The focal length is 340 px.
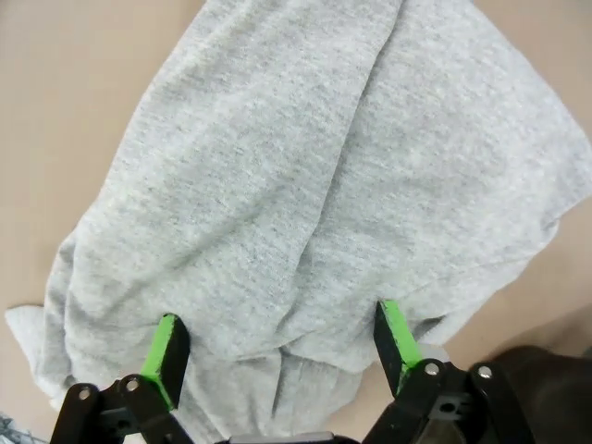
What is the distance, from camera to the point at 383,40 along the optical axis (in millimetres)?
90

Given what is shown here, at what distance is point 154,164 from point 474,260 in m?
0.13

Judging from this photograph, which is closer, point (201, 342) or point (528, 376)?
point (201, 342)

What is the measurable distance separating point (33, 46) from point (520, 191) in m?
0.22

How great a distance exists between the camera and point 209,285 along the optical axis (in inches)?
4.89

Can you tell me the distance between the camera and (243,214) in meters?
0.11

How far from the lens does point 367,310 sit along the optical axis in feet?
0.45

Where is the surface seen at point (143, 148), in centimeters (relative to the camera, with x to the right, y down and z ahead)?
(-5.4, -2.9, 10.9)

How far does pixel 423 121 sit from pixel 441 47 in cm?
2.6

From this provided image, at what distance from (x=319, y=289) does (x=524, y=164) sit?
95 millimetres

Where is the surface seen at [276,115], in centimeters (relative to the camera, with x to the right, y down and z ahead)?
(-0.6, -3.6, 10.1)

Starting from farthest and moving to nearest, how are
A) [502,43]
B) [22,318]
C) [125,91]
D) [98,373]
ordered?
[22,318]
[98,373]
[125,91]
[502,43]

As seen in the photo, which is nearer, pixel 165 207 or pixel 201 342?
pixel 165 207

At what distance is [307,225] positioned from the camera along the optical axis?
114 millimetres

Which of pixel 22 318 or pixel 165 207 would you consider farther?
pixel 22 318

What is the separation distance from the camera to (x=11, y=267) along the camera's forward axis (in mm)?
148

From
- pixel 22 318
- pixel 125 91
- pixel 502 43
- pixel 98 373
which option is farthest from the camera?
pixel 22 318

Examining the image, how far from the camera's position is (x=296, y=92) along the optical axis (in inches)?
3.87

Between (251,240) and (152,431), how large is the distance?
7.1cm

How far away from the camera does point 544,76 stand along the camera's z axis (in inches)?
4.52

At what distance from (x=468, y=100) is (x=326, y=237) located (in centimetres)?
7.0

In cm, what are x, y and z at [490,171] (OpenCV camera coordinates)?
(7.3, -2.2, 10.9)

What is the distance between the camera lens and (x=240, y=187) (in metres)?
0.11
